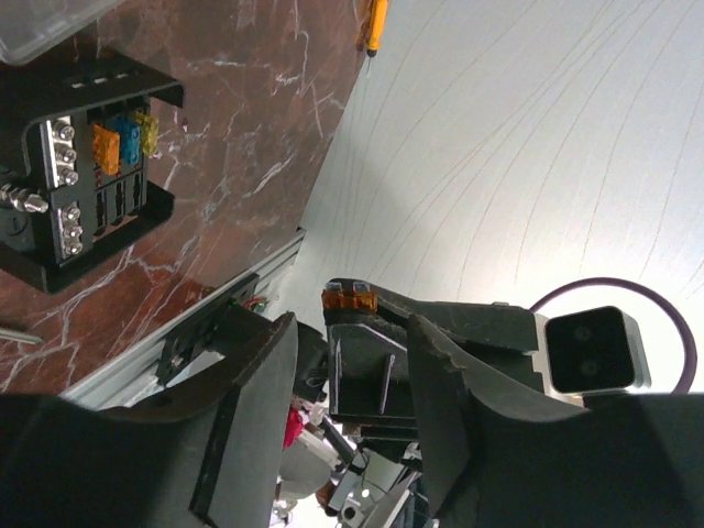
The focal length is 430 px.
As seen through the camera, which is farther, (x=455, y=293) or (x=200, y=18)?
(x=455, y=293)

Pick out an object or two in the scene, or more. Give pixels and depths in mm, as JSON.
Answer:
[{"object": "fuse", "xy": [350, 295], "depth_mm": 145}]

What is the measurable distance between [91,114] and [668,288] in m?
0.802

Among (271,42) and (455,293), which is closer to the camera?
(271,42)

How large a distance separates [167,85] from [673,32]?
0.703 m

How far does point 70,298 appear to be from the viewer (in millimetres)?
254

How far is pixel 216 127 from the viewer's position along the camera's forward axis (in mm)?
319

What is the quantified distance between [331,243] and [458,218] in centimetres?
22.1

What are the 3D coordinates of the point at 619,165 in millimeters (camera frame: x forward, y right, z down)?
(646, 403, -152)

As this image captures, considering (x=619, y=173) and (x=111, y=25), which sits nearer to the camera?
(x=111, y=25)

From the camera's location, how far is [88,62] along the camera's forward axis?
187 mm

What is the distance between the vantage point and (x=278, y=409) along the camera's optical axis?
11.7cm

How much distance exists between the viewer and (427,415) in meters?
0.107

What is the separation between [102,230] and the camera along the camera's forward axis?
0.220 m

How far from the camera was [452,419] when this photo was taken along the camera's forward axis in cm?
8.1

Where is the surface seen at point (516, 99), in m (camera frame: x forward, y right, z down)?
(0.647, 0.246, -0.251)

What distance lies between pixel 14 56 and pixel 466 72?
2.048ft

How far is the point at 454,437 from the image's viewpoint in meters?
0.079
